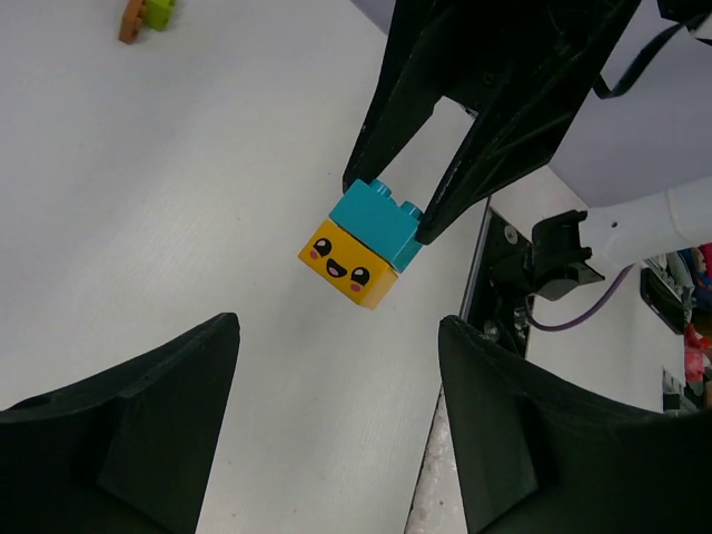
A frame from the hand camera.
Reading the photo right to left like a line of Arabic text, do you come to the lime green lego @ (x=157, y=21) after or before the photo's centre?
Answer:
after
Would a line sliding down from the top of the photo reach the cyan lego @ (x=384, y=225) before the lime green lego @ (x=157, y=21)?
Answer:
no
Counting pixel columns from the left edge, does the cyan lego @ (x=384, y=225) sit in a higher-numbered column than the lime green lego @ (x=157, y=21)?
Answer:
yes
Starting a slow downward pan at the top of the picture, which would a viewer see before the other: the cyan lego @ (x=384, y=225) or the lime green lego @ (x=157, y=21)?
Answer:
the lime green lego
